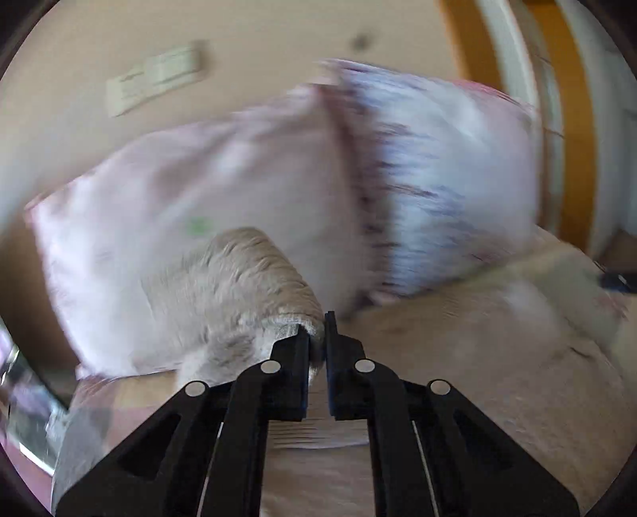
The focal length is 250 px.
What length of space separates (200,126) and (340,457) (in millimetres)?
347

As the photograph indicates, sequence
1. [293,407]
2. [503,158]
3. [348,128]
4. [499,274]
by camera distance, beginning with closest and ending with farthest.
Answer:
[293,407] < [348,128] < [503,158] < [499,274]

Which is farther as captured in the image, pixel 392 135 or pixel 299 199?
pixel 392 135

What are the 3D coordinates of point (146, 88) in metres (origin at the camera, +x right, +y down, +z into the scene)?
(-0.286, -0.289, 0.252)

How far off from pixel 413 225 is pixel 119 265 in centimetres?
40.2

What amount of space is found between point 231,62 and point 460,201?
422 mm

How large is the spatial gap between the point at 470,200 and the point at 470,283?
0.14 metres

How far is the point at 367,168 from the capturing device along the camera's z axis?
30.5cm

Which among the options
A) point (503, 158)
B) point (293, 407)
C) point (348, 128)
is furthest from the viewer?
point (503, 158)

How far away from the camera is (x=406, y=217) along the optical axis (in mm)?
347

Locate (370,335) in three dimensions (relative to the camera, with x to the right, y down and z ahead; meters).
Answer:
(0.066, 0.093, 0.292)

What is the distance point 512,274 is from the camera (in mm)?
342

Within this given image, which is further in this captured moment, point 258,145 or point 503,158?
point 503,158

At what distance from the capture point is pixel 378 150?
1.015ft

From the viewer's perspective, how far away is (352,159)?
27.8cm

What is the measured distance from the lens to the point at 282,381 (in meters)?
0.07

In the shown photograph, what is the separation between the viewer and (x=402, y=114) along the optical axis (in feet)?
0.97

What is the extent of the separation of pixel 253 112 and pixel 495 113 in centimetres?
40.1

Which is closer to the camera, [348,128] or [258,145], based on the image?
[258,145]

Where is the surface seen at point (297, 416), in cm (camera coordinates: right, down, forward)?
(-0.6, 4.6, 6.2)

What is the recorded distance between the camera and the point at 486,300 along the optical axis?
12.08 inches

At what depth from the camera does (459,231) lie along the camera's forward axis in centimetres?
34.6

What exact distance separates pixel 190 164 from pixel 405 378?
317mm
